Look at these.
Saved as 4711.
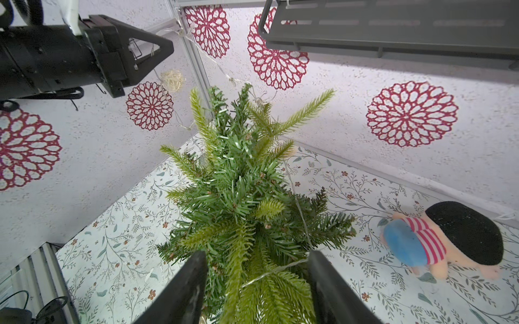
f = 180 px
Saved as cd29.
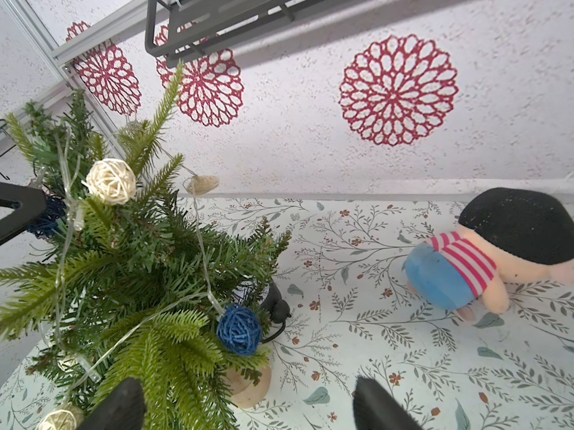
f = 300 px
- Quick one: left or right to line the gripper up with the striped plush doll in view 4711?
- right
